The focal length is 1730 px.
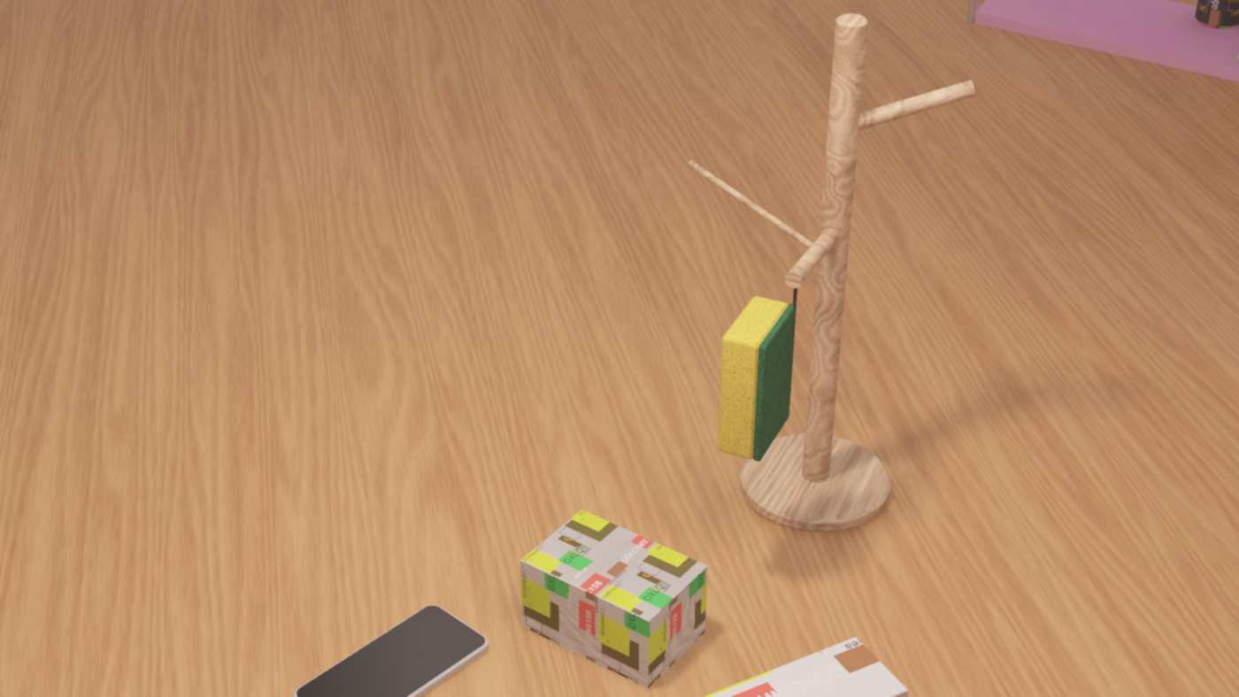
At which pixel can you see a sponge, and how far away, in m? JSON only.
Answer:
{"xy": [756, 378], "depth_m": 1.313}

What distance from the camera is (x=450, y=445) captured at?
63.33 inches

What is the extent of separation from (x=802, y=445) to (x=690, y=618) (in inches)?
11.16

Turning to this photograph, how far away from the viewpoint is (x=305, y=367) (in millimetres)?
1721

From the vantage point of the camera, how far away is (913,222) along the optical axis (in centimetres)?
198.8

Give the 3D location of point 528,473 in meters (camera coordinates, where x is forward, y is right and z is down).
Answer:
(1.572, -0.083, 0.114)

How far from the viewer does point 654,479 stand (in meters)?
1.564

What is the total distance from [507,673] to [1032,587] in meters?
0.444

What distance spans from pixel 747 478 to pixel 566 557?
0.245 metres

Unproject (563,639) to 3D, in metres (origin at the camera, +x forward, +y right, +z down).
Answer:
(1.369, -0.045, 0.231)

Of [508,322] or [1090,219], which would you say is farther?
[1090,219]

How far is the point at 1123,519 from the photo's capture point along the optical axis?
151.8 cm

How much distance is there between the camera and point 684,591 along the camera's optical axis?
1.332 m

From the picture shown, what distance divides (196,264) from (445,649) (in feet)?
2.338

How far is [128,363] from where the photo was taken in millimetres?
1727

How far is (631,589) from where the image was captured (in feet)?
4.353

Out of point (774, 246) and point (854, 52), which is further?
point (774, 246)

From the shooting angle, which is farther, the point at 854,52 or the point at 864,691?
the point at 854,52
